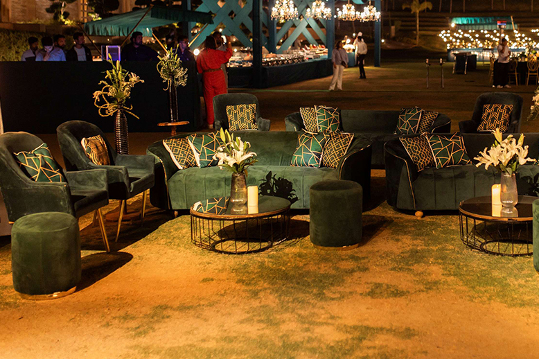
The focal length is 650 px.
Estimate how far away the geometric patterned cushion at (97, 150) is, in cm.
614.1
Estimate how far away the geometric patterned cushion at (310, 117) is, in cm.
754.7
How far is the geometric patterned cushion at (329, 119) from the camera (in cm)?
753.1
